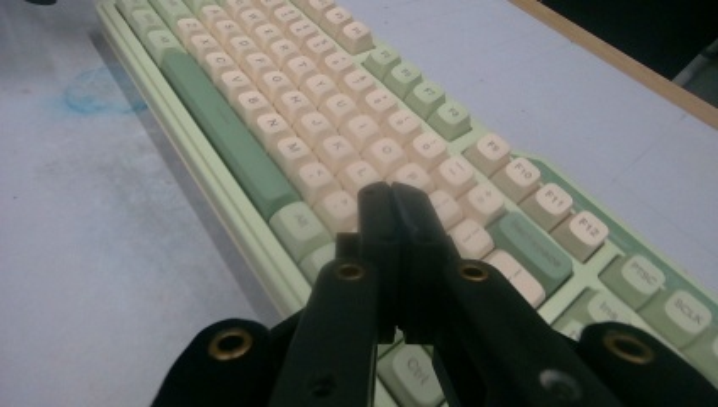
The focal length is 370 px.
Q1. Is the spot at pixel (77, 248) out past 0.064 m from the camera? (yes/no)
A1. Yes.

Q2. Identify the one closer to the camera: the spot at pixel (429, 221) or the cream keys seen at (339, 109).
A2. That's the spot at pixel (429, 221).

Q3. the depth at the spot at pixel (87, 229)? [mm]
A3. Looks like 161 mm.

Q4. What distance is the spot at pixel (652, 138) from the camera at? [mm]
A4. 286 mm, roughly.

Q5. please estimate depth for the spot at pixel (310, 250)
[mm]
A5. Maybe 145 mm.

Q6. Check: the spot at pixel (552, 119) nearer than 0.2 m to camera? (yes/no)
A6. No.

